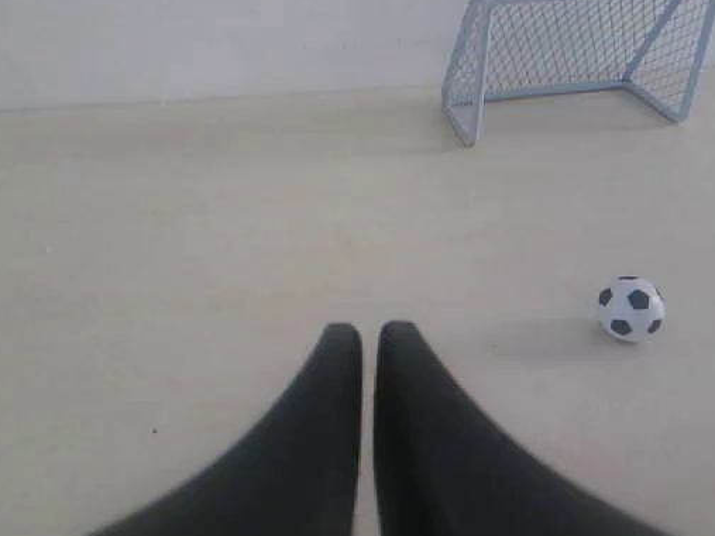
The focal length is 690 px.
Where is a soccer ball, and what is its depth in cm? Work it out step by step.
Pixel: (629, 309)
Endpoints: (632, 277), (632, 342)
Size in the image = 342 - 277 = 65 px
Physical size ≈ 3.5 cm
Distance from the camera = focal length × physical size / size in the image = 690 × 3.5 / 65 = 37.2 cm
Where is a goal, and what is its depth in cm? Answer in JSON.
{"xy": [581, 47], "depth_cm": 65.4}
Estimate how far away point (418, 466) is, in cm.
7.2
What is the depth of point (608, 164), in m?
0.555
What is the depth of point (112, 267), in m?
0.446
